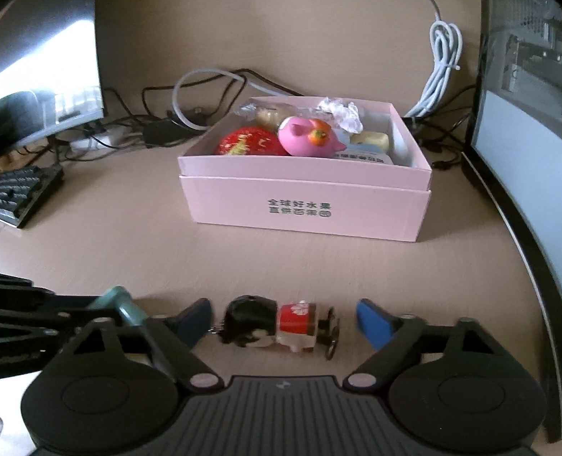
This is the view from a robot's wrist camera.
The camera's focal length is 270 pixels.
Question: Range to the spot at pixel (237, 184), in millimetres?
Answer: Close to 206 mm.

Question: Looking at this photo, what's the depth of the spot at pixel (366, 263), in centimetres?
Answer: That's 20.2 cm.

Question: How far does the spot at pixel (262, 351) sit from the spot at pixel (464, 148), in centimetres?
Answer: Roughly 35.2 cm.

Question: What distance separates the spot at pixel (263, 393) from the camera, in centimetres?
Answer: 5.1 cm, roughly.

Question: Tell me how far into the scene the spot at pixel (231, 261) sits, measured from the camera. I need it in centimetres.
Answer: 21.2 cm.

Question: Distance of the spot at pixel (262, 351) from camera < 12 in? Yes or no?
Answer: Yes

